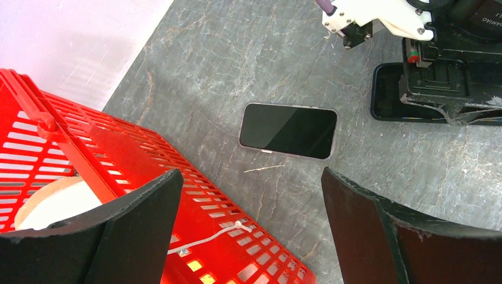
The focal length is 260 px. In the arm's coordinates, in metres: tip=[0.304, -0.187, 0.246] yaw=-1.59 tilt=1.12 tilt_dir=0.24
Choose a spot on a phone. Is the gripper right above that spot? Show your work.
Phone: at (288, 129)
Where the gripper would land: (329, 182)
Gap right in the picture ≈ -0.053 m
Gap up in the picture ≈ 0.077 m
Picture right, in the arm's axes = (cos(yaw), sin(yaw)) = (cos(-1.59), sin(-1.59)) = (-0.019, -1.000)
Picture up, in the arm's axes = (-sin(yaw), cos(yaw)) = (1.000, -0.019)
Move = gap right * picture right + gap up * picture up = -0.053 * (-0.019, -1.000) + 0.077 * (1.000, -0.019) = (0.078, 0.052) m
Target = tip + move = (0.304, -0.187) + (0.078, 0.052) = (0.382, -0.135) m
Length of the move = sqrt(0.078^2 + 0.052^2) = 0.094 m
Lined up (within 0.02 m)? 0.094 >= 0.02, so no
